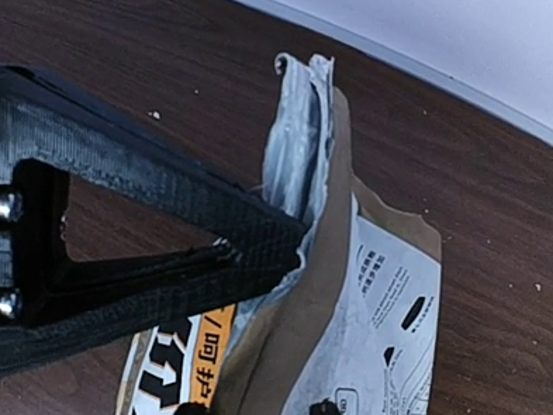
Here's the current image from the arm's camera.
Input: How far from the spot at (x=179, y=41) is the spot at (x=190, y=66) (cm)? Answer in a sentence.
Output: distance from the spot at (x=190, y=66) to the spot at (x=179, y=41) is roughly 3.9 centimeters
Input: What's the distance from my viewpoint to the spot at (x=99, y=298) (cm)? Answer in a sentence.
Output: From the lens, the spot at (x=99, y=298) is about 9.7 centimeters away.
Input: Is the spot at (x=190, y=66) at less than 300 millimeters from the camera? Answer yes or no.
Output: No
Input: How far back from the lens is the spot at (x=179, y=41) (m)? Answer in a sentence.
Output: In this image, the depth of the spot at (x=179, y=41) is roughly 0.496 meters.
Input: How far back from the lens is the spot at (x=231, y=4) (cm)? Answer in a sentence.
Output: Seen from the camera, the spot at (x=231, y=4) lies at a depth of 52.2 centimeters.
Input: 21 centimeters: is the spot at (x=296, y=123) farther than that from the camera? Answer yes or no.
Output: No
